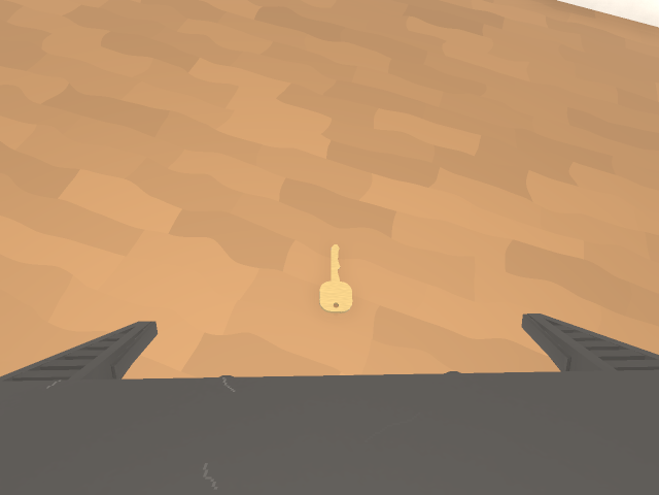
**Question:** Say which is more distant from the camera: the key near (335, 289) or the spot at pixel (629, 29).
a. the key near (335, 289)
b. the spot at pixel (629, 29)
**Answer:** b.

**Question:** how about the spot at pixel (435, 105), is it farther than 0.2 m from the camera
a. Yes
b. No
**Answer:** a.

